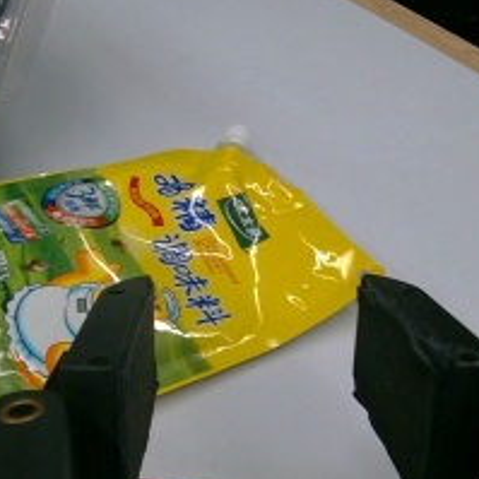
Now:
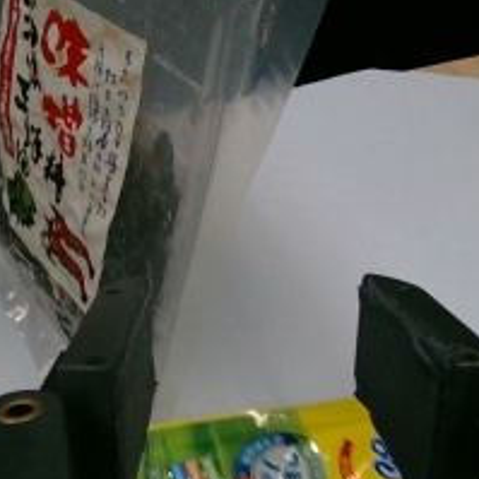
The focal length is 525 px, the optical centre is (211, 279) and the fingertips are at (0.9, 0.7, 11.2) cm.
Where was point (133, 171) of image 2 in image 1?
out of view
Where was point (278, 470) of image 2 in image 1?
[78, 197]
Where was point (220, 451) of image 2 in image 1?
[29, 195]
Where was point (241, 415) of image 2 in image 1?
[47, 176]
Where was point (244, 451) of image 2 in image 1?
[49, 192]
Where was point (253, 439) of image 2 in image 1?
[57, 185]
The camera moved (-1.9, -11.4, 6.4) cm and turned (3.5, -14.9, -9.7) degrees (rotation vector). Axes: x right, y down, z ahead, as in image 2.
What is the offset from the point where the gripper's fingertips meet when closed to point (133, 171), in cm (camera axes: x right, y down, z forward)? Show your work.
In image 1: out of view, so can't triangulate
Depth: about 19.0 cm
Right of the camera = (x - centre x) * depth / focal length = (133 - 211) * 19.0 / 525 = -2.8 cm
Down from the camera = (y - centre y) * depth / focal length = (171 - 279) * 19.0 / 525 = -3.9 cm
From the fingertips = (right, down, depth) - fingertips = (-2.8, -3.9, 19.0) - (0.9, 0.7, 11.2) = (-3.7, -4.6, 7.8) cm
Between the fingers? no
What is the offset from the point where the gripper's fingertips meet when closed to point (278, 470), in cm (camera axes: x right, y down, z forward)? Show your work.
In image 1: (78, 197)
Lens distortion: small
With the camera's turn undone = (78, 197) rotated by (-3.5, 14.9, 9.7) degrees = (230, 222)
Parallax in y = 222 - 470 = -248 px
Pixels from centre = 222 - 279 = -57 px
Depth = (focal length * move down - pixels from centre * move ahead) / parallax = (525 * (-11.4) - (-57) * 6.4) / (-248) = (-5985 - (-364.8)) / (-248) = -5620.2 / (-248) = 22.7 cm
Right of the camera = (x - centre x) * depth / focal length = (278 - 211) * 22.7 / 525 = 2.9 cm
Down from the camera = (y - centre y) * depth / focal length = (470 - 279) * 22.7 / 525 = 8.3 cm
From the fingertips = (right, down, depth) - fingertips = (2.9, 8.3, 22.7) - (0.9, 0.7, 11.2) = (2.0, 7.6, 11.5) cm
Between the fingers? no
